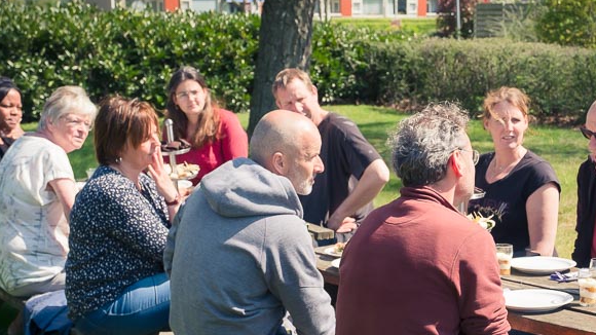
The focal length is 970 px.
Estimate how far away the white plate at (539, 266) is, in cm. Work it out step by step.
Edge pixels: (510, 265), (575, 265)
Actual size: about 28.3 cm
Size in pixels = 575 - 510 = 65 px
Distance = focal length * actual size / size in pixels = 970 * 28.3 / 65 = 422.3 cm
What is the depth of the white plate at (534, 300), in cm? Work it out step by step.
Edge pixels: (504, 300), (573, 300)
Actual size: about 26.0 cm
Size in pixels = 573 - 504 = 69 px
Distance = focal length * actual size / size in pixels = 970 * 26.0 / 69 = 365.5 cm
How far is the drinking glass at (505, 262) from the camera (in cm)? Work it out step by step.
Edge pixels: (504, 243), (504, 276)
Actual size: about 14.0 cm
Size in pixels = 276 - 243 = 33 px
Distance = focal length * actual size / size in pixels = 970 * 14.0 / 33 = 411.5 cm
